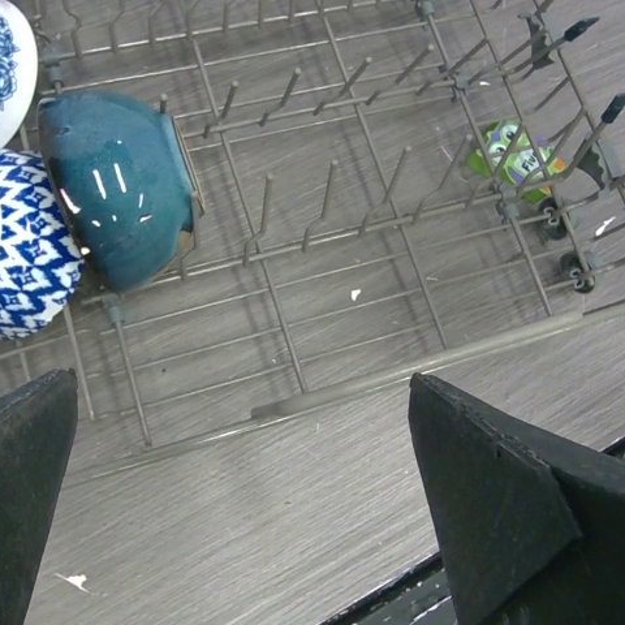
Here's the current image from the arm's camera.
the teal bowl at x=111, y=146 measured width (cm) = 7.4
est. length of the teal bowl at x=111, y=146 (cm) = 10.8
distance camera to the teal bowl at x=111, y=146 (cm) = 29.3
